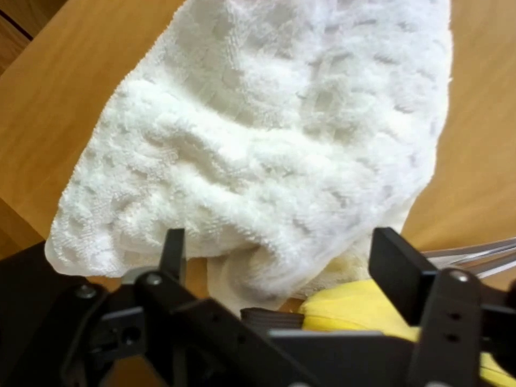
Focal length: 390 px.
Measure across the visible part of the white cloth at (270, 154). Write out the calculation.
Real size ≈ 18.7 cm
Edge pixels: (81, 154), (435, 154)
Size in pixels = 435 − 81 = 354 px
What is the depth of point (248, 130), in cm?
19.8
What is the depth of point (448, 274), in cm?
11.9
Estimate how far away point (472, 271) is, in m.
0.261
